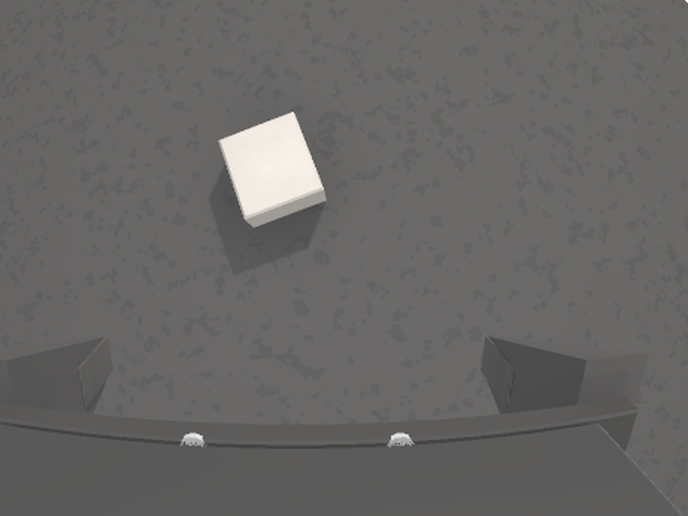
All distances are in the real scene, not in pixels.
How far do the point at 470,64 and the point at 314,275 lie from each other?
0.131m

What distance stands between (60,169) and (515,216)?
23.3 cm

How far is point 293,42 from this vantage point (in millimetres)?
240

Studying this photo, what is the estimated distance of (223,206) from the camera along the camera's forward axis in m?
0.230

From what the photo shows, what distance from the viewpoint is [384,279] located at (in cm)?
22.5

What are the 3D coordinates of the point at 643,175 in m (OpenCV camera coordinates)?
(0.157, -0.041, 0.228)

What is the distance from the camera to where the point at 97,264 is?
229 millimetres

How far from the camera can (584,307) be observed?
0.727 feet

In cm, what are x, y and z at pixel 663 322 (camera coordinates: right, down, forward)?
(16.2, 3.4, 22.0)

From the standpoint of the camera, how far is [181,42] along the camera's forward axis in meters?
0.241

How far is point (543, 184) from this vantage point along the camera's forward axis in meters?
0.229

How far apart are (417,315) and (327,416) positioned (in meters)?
0.060

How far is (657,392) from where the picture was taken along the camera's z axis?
0.216 metres

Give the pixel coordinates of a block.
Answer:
[272,170]
